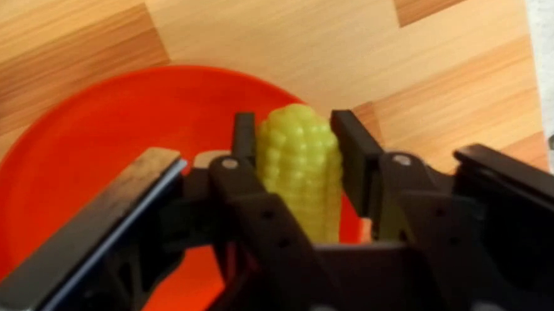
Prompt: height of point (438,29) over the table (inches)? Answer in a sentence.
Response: It's 0.0 in up.

